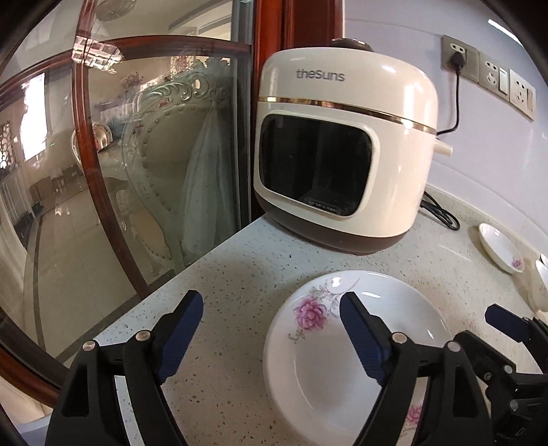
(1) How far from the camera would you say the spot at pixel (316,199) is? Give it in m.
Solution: 0.183 metres
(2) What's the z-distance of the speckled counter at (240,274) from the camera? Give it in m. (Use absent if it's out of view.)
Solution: 0.201 metres
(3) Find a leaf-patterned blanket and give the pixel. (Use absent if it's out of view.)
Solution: absent
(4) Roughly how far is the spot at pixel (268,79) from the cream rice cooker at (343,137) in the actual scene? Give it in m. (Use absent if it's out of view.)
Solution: 0.101 metres
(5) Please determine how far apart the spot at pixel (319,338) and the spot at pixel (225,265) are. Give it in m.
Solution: 0.117 metres
